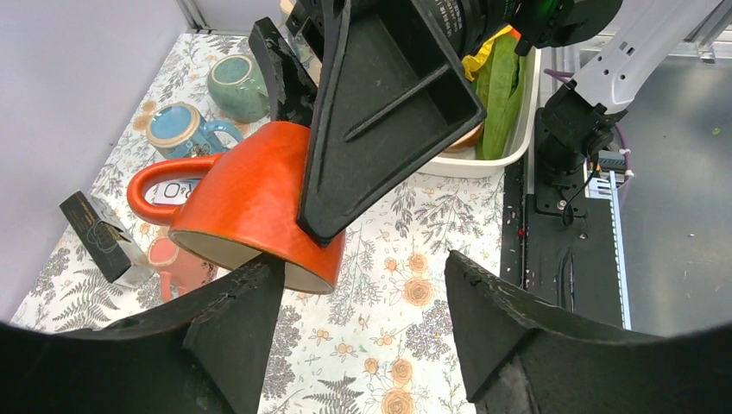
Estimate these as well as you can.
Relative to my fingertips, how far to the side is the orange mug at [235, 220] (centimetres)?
3.8 left
